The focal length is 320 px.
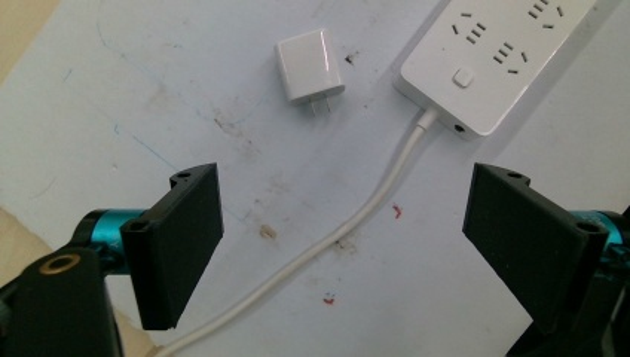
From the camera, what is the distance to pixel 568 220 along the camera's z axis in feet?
0.232

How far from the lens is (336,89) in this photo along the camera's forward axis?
0.258 metres

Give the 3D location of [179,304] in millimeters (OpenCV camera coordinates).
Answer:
(-33, 31, 78)

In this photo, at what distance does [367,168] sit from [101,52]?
0.852 feet

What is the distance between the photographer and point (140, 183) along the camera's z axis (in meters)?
0.286

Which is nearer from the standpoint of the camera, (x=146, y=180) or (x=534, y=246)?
(x=534, y=246)

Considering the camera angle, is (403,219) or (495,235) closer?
(495,235)

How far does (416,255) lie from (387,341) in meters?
0.078

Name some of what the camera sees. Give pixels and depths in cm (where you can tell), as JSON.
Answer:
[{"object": "adapter", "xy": [309, 66], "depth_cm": 25.0}, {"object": "cord", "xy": [349, 223]}]

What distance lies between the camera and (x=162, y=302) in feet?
0.240

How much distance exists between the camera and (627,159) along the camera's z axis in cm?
26.3

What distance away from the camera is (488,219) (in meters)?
0.098

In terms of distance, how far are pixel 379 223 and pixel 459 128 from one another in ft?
0.330

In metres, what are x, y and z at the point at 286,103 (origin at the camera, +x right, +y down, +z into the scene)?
(-0.025, -0.065, 0.279)

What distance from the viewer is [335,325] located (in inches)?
10.88

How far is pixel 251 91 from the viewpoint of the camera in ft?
0.922

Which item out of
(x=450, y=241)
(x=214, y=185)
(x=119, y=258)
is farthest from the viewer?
(x=450, y=241)

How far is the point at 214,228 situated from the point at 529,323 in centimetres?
28.6
